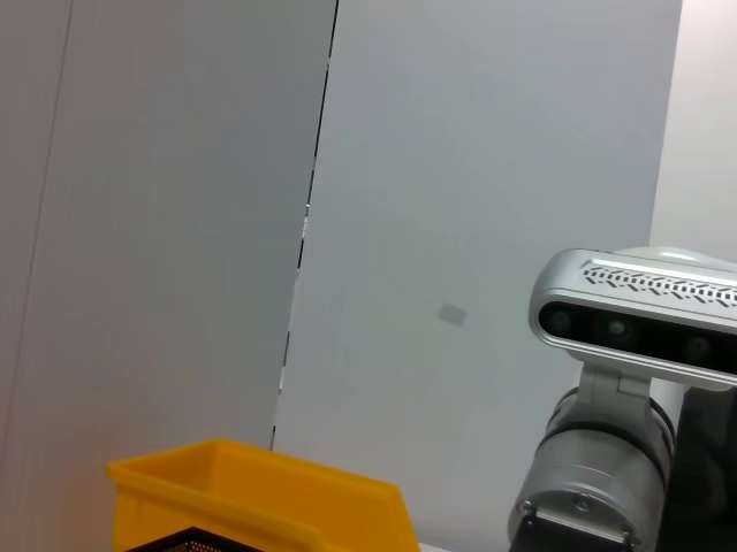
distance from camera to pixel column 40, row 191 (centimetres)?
~48.9 centimeters
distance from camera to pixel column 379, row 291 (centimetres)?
~83.1 centimeters
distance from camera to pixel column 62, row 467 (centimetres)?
~54.3 centimeters
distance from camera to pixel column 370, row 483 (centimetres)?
~57.4 centimeters
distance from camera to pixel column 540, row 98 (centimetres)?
~79.4 centimeters
